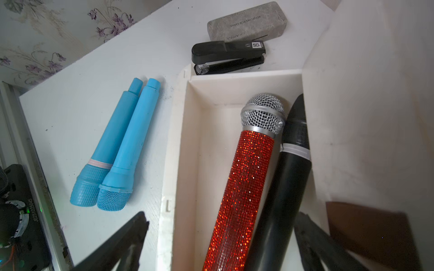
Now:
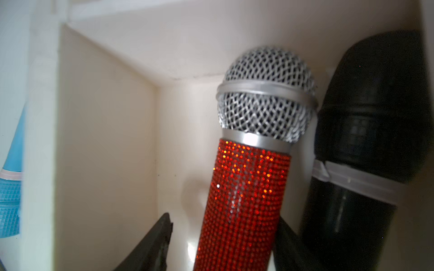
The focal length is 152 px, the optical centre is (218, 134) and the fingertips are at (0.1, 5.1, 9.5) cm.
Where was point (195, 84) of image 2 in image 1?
[224, 108]
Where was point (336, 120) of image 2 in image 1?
[292, 125]
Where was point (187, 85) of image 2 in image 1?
[219, 108]
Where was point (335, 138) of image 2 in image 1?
[290, 133]
